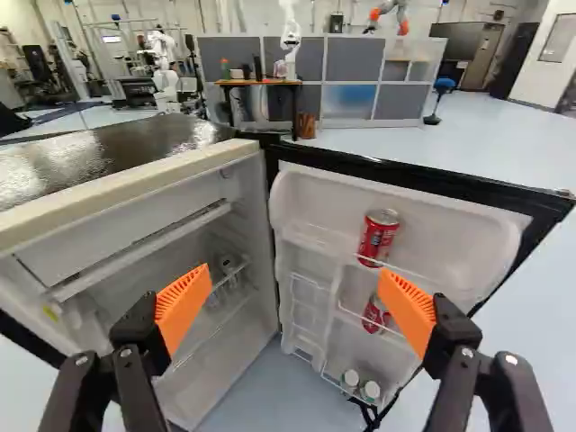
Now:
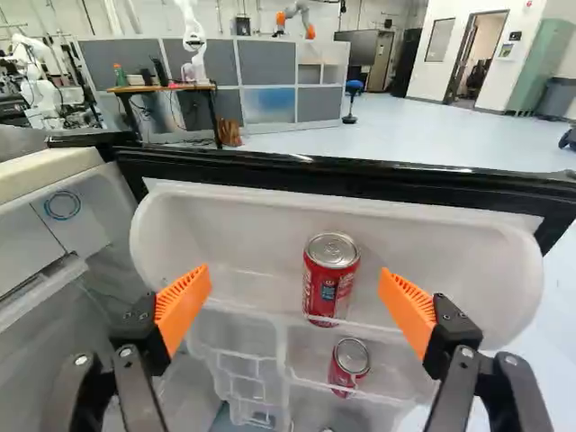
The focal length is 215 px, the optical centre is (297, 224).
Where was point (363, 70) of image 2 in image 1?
[459, 65]
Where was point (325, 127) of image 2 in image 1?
[402, 126]
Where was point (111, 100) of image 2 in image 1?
[215, 90]
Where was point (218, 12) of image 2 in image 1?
[313, 5]
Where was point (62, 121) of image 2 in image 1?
[180, 105]
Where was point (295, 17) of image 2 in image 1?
[390, 12]
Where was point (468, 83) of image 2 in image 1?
out of view
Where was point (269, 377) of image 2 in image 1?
[321, 306]
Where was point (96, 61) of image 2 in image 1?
[209, 56]
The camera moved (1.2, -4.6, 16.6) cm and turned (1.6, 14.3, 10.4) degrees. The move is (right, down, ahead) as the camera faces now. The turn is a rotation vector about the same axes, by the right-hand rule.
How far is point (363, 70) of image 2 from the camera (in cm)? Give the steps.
Match in image 1: (459, 65)
Lens distortion: small
Without the rotation = (459, 65) rotated by (-1.6, -14.3, -10.4) degrees = (360, 74)
Shift in y = 74 − 70 = 4 px, too small to triangulate
Depth ≈ 783.9 cm
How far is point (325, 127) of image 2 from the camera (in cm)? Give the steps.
Match in image 1: (402, 126)
Lens distortion: small
Without the rotation = (402, 126) rotated by (-1.6, -14.3, -10.4) degrees = (324, 129)
Shift in y = 129 − 127 = 2 px, too small to triangulate
Depth ≈ 391.0 cm
